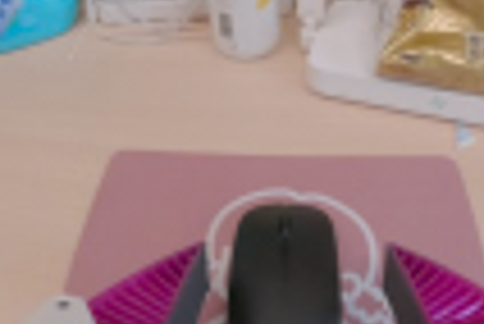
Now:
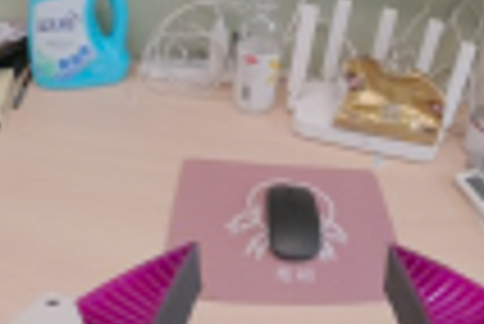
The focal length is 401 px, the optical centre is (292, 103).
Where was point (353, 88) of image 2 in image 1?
[411, 5]
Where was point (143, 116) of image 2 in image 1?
[78, 80]
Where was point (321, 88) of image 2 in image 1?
[357, 10]
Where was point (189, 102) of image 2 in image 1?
[149, 51]
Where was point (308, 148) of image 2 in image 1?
[335, 117]
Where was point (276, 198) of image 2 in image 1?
[255, 239]
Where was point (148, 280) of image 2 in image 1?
on the gripper
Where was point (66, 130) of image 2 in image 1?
out of view
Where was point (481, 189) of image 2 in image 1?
out of view
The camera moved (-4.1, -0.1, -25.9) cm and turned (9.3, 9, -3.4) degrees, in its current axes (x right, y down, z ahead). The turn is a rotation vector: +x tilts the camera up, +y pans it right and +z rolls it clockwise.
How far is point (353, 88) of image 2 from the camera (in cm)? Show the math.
Match in image 1: (411, 5)
Lens distortion: too large to triangulate
Depth: about 56.5 cm
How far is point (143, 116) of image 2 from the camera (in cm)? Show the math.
Match in image 1: (78, 80)
Lens distortion: too large to triangulate
Depth: about 58.0 cm
